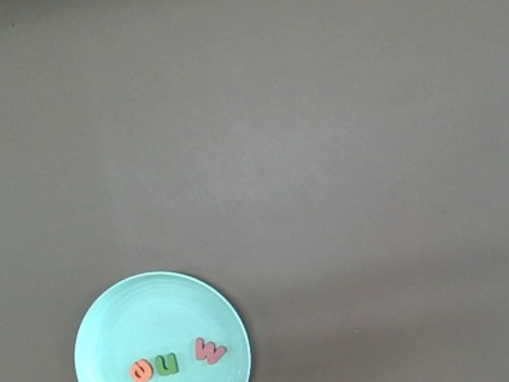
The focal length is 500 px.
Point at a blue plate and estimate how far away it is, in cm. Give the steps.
Pixel: (161, 352)
Edge pixels: (75, 358), (250, 358)
Apparent span = 250 − 75 = 175 px
True span ≈ 19.9 cm
Depth = focal length × true span ÷ apparent span = 500 × 19.9 ÷ 175 = 56.9 cm
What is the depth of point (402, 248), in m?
0.572
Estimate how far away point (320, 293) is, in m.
0.577
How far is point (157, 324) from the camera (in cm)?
57.9
